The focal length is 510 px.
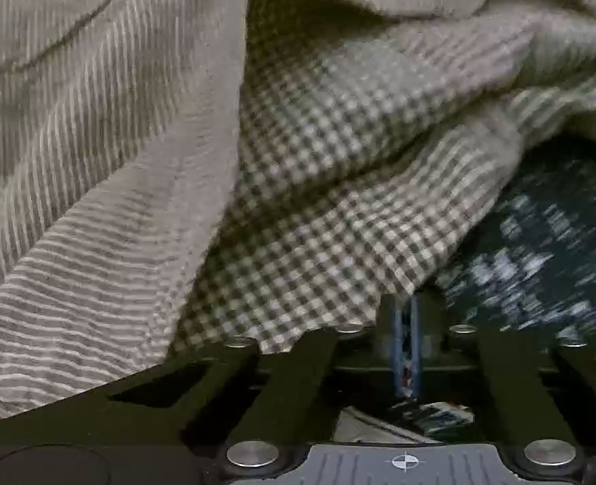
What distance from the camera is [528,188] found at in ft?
0.627

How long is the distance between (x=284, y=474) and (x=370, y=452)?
1.2cm

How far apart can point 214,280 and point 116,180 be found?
60 millimetres

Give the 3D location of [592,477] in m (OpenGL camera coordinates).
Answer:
(0.036, -0.032, -0.052)

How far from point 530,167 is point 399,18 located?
9.3 cm

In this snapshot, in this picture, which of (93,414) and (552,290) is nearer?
(93,414)

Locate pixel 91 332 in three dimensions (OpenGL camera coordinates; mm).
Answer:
(-73, -32, -162)

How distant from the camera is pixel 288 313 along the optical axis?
0.167 meters

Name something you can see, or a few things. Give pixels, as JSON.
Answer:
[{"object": "patterned rug", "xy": [550, 254]}]

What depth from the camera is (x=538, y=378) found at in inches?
3.00

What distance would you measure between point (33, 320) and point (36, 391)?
2.5 cm

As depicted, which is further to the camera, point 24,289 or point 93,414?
point 24,289

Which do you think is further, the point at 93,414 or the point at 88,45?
the point at 88,45

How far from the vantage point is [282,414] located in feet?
0.242

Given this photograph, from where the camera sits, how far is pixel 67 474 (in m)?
0.060

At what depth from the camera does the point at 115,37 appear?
0.195 meters

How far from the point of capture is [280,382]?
8.3cm

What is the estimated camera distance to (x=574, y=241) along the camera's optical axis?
18.1cm
